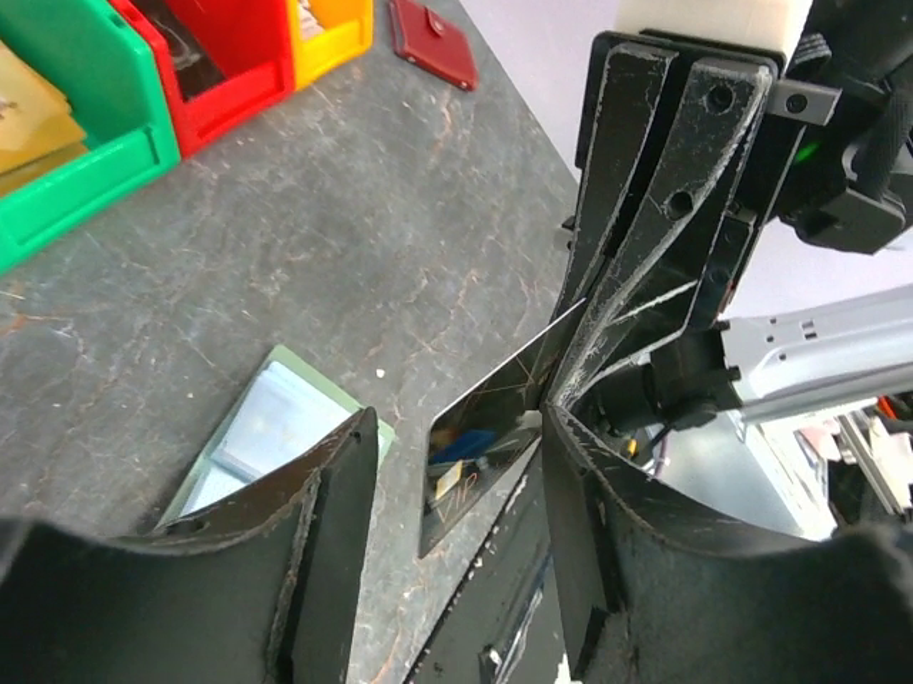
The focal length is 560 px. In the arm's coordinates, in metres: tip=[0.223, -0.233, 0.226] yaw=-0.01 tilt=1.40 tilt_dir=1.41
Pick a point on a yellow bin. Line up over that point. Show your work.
Yellow bin: pixel (347, 20)
Where the gripper would land: (196, 525)
Offset right in the picture ≈ 0.023 m
Offset up in the picture ≈ 0.409 m
Picture right, in the arm's axes = (cos(yaw), sin(yaw)) = (cos(-0.01), sin(-0.01)) = (1.000, -0.010)
Picture up, in the arm's axes = (-sin(yaw), cos(yaw)) = (0.010, 1.000)
Move = offset right * picture right + offset up * picture up = 0.023 * (1.000, -0.010) + 0.409 * (0.010, 1.000) = (0.027, 0.409) m
Goal = tip + move = (0.223, -0.233) + (0.027, 0.409) = (0.250, 0.176) m
Distance to move = sqrt(0.027^2 + 0.409^2) = 0.410 m
Lined up already (within 0.02 m)? 0.410 >= 0.02, so no
